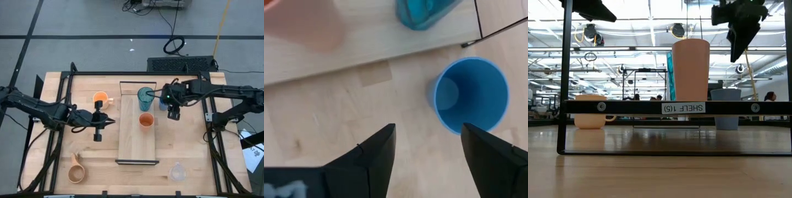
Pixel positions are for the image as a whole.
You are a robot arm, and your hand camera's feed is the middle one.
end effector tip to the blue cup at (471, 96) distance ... 6 in
